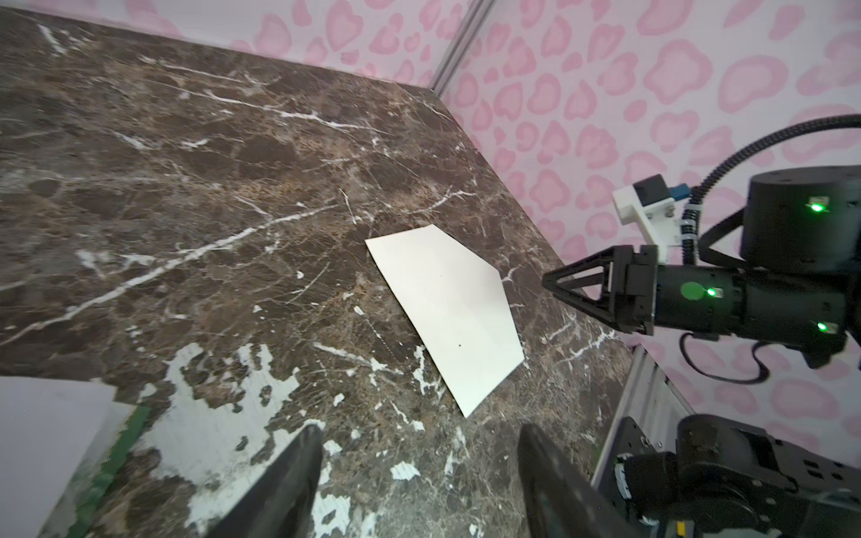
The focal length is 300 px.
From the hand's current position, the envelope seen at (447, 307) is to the right.
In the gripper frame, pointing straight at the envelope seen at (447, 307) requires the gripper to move down.
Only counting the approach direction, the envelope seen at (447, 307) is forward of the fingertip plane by 26cm.
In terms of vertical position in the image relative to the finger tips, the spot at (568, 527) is further down.
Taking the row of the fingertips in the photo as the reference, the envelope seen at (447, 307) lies above it.
